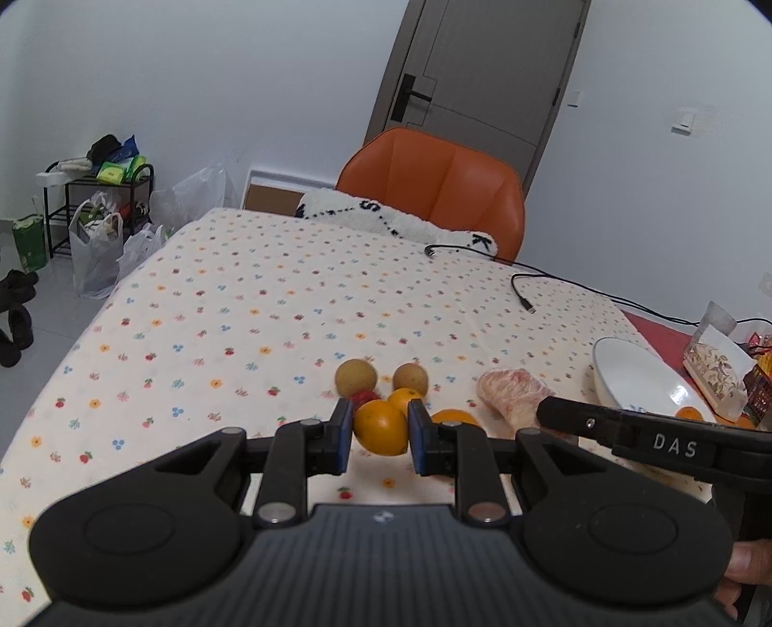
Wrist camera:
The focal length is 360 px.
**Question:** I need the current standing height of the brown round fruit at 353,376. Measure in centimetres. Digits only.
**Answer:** 2.3

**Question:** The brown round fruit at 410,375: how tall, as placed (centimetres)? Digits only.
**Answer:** 2.2

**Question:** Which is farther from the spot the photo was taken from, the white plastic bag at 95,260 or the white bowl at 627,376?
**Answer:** white plastic bag

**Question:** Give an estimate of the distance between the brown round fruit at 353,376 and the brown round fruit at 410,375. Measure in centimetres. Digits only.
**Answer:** 3.9

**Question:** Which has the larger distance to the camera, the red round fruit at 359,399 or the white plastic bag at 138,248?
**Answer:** white plastic bag

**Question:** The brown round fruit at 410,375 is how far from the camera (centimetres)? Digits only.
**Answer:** 23.3

